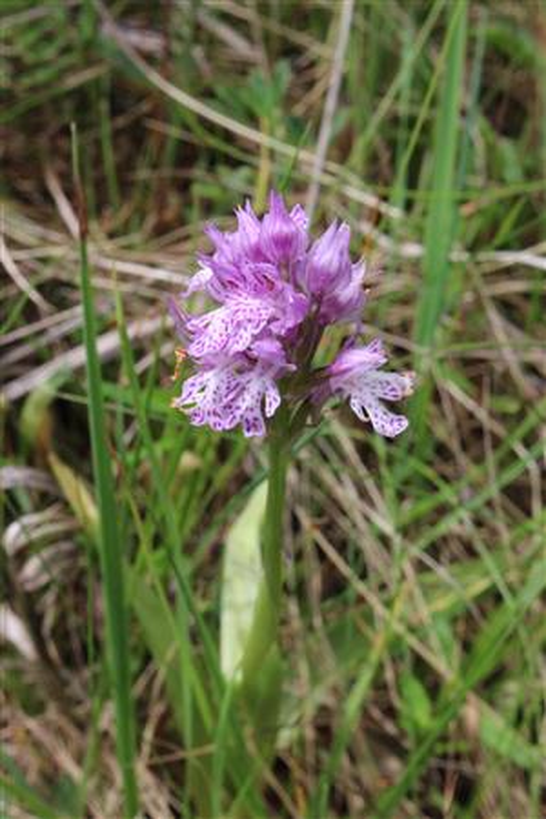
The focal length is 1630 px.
The breadth of the flower cluster near column 279, row 326 is about 28 mm.
A straight line from the green leaf near column 241, row 581 to the green flower stem near column 270, row 563 would be 44 mm long.
Of the green leaf near column 241, row 581 and the flower cluster near column 279, row 326, the one in front from the camera's view is the flower cluster.
